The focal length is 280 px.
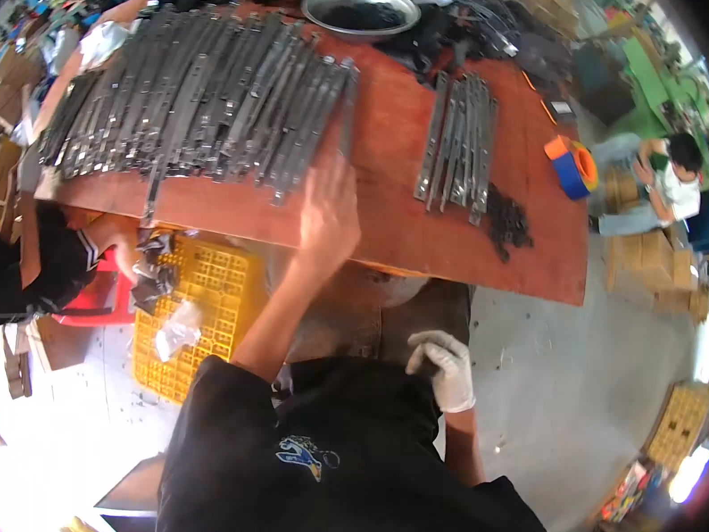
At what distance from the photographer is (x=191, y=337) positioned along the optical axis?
28.12 inches

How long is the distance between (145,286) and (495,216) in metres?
0.961

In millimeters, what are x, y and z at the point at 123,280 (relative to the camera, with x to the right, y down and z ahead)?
(-975, 68, 867)

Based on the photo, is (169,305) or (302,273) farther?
(169,305)

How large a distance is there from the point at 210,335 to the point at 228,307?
0.362ft

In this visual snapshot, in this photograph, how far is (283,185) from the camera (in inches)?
16.57

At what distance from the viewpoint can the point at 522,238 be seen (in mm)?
447

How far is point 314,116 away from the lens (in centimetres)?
41.5

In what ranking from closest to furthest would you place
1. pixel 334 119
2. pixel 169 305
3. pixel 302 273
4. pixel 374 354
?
1. pixel 302 273
2. pixel 334 119
3. pixel 374 354
4. pixel 169 305

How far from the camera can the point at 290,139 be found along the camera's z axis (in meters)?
0.412

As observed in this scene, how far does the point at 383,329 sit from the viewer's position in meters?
0.562

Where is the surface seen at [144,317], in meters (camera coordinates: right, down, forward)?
(-0.711, 0.184, 0.727)

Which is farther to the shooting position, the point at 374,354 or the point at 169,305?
the point at 169,305

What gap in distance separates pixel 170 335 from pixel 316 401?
558 mm

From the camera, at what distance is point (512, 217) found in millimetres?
445

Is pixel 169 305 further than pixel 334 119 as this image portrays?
Yes

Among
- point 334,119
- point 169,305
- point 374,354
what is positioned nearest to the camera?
point 334,119

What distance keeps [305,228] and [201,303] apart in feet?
1.886

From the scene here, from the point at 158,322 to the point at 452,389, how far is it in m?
0.910

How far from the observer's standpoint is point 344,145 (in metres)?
0.424

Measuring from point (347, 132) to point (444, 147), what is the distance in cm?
17.1

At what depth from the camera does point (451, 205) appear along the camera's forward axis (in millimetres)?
436

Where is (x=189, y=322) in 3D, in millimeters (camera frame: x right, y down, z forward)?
(-526, 184, 756)
